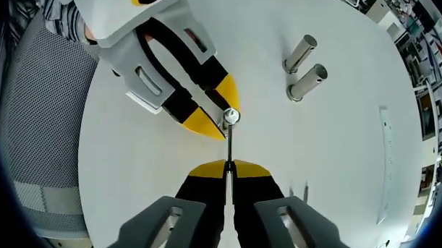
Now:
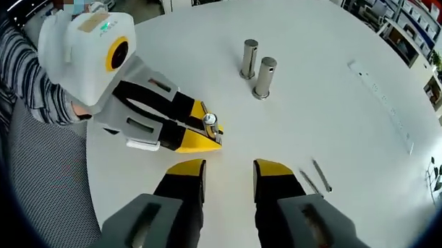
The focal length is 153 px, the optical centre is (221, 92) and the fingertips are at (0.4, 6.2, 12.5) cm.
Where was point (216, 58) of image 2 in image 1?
[266, 35]
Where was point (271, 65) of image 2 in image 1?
[321, 76]
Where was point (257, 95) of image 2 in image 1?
[290, 95]
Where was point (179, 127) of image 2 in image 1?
[192, 102]
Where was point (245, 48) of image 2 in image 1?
[301, 42]
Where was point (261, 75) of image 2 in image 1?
[305, 79]
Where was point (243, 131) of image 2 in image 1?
[260, 127]
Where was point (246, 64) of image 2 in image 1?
[293, 58]
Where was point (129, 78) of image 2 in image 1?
[164, 18]
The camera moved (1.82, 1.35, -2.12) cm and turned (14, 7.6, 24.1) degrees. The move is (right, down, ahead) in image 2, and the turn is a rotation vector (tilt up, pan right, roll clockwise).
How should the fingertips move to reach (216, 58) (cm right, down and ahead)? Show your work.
In image 1: (266, 35)
Lens distortion: small
Without the rotation = (266, 35) rotated by (-14, -7.6, -24.1) degrees = (226, 67)
Shift in x = 226 − 216 = 10 px
Pixels from centre = 226 − 221 = 5 px
Depth = (focal length × move right − pixels from centre × move ahead) / shift = (153 × 1.82 − 5 × (-2.12)) / 10 = (278.46 − (-10.6)) / 10 = 289.06 / 10 = 28.9 cm
Right of the camera ≈ -0.9 cm
Down from the camera ≈ -6.7 cm
Offset = (right, down, depth) − fingertips = (-0.9, -6.7, 28.9) − (0.4, 6.2, 12.5) = (-1.3, -12.9, 16.4) cm
If I closed now, would that point be between the fingertips? no
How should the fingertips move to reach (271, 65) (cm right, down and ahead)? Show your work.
In image 1: (321, 76)
Lens distortion: too large to triangulate
Depth ≈ 17.5 cm
Right of the camera ≈ 6.0 cm
Down from the camera ≈ -3.3 cm
Offset = (right, down, depth) − fingertips = (6.0, -3.3, 17.5) − (0.4, 6.2, 12.5) = (5.6, -9.5, 5.0) cm
If I closed now, would that point be between the fingertips? no
